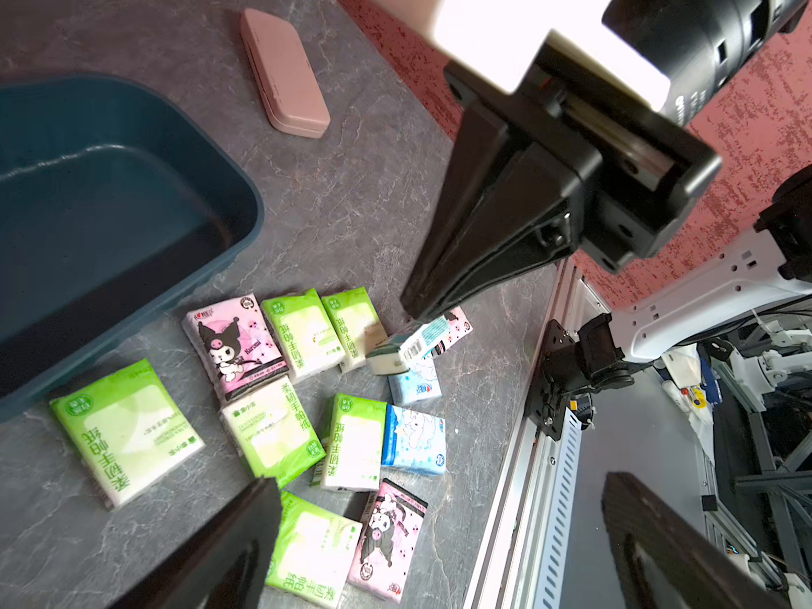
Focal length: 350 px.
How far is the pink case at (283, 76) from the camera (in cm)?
44.1
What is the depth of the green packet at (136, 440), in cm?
21.7
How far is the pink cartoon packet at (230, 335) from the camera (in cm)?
27.4
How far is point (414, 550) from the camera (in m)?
0.337
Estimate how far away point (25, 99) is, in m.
0.243
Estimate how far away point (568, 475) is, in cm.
50.8
